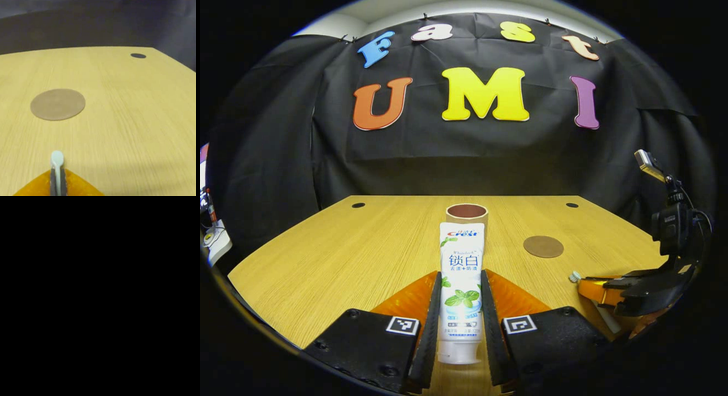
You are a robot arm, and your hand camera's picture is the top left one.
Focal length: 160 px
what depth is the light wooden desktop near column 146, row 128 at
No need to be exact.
0.21 m

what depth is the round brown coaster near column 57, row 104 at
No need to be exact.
0.24 m

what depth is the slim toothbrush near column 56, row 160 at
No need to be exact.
0.14 m

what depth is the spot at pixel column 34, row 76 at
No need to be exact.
0.35 m

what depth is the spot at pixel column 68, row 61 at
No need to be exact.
0.44 m

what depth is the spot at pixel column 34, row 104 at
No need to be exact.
0.24 m

